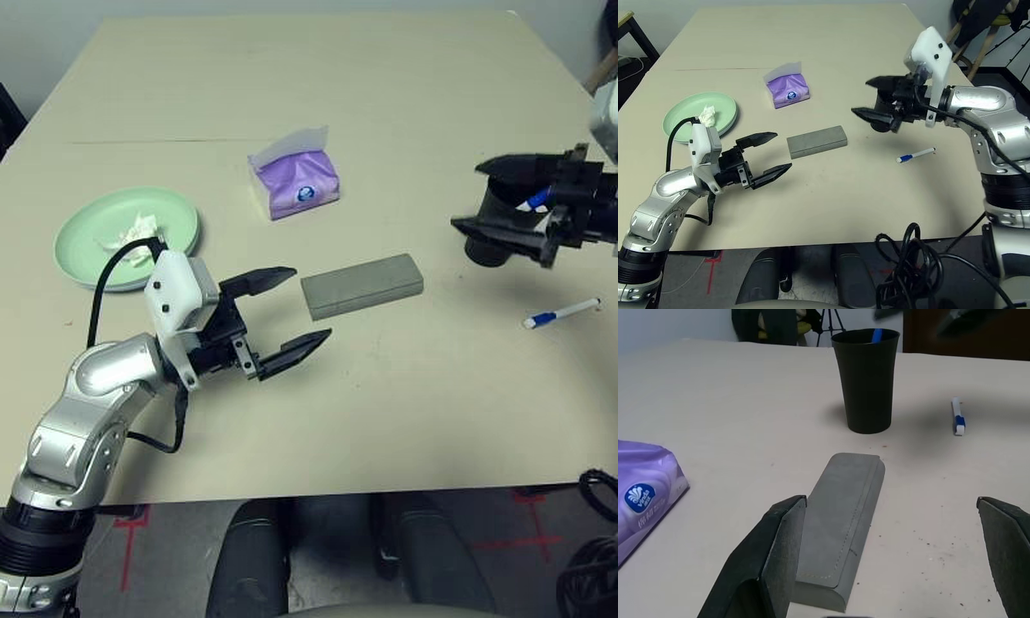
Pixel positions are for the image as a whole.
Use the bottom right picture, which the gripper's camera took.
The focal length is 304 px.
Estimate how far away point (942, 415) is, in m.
0.425
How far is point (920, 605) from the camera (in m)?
0.196
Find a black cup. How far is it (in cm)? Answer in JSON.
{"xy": [865, 380], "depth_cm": 34.6}
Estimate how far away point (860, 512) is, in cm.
23.7
